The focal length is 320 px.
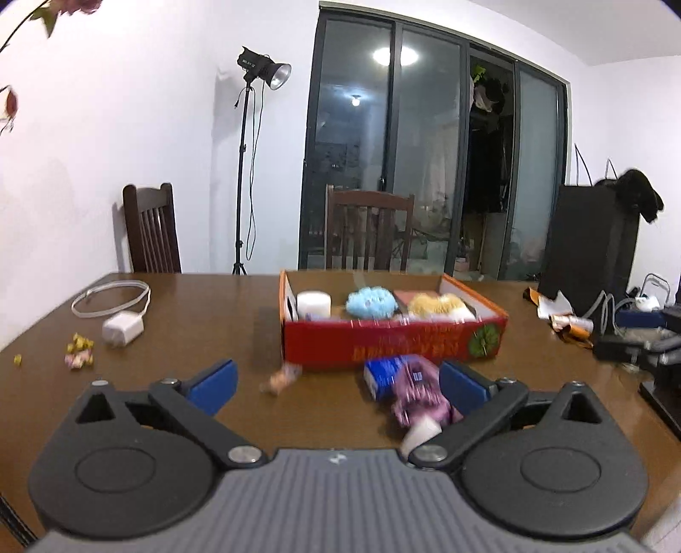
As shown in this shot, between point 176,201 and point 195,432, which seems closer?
point 195,432

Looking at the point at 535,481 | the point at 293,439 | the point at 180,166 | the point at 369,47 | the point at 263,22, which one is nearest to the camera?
the point at 535,481

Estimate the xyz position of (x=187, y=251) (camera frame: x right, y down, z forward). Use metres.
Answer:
(-0.773, -0.172, 1.486)

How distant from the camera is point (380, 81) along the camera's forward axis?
192.1 centimetres

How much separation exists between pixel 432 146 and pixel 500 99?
136.6cm

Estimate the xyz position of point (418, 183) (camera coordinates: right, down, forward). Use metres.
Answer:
(0.579, -0.748, 2.211)

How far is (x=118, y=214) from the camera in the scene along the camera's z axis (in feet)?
2.431

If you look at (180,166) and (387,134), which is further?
(387,134)

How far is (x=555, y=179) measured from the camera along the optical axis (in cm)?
228.5

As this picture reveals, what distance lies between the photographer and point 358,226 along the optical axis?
5.386 ft

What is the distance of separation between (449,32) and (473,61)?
52.4 centimetres

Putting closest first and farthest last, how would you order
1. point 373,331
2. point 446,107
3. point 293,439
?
point 293,439
point 373,331
point 446,107

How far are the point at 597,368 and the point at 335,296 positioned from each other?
51.1 centimetres

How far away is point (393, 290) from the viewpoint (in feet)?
2.042

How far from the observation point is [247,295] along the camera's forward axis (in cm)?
63.2

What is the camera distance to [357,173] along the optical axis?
6.967 feet

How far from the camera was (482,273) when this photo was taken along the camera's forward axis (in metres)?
2.975

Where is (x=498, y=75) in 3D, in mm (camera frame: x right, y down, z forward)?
(1514, -2011, 2273)

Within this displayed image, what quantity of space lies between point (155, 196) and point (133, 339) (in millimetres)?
711

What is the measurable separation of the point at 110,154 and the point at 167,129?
1.512 ft

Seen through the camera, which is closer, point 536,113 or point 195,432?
point 195,432

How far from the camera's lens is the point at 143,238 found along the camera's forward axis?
796mm

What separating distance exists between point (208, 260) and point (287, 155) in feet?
2.770
